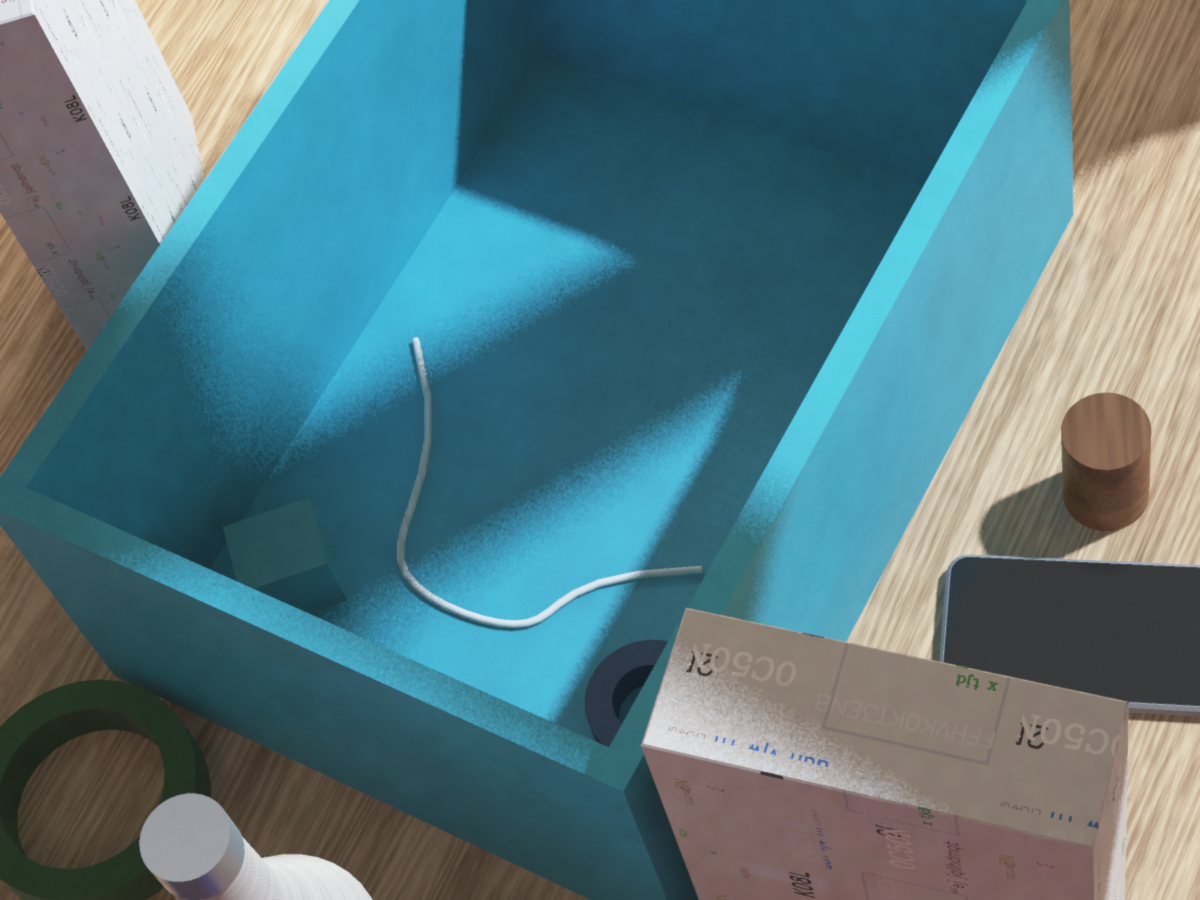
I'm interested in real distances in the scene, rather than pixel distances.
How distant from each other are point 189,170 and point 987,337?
40.4cm

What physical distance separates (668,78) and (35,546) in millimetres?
413

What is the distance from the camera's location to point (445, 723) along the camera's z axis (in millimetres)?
1028

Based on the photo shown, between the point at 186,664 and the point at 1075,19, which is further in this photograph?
the point at 1075,19

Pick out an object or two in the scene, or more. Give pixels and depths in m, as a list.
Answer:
- cylinder (1106, 461): 1.147 m

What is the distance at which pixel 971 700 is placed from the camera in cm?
93.1

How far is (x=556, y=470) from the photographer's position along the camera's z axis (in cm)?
125.2

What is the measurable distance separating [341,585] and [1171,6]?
49.9 cm

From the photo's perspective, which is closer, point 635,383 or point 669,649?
point 669,649

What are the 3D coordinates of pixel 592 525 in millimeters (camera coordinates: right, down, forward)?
(-3, 35, 1234)

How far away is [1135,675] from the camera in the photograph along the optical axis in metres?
1.149

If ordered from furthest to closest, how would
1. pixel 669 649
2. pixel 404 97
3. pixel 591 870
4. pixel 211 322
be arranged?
pixel 404 97 → pixel 211 322 → pixel 591 870 → pixel 669 649

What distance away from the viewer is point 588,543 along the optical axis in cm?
123.0

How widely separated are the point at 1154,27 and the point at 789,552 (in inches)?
16.16

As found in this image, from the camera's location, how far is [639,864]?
106.0 cm

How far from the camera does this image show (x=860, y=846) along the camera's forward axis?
96.6 cm

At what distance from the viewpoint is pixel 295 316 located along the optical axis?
1.243m

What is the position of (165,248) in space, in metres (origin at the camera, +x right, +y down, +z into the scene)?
(-0.185, -0.086, 1.142)
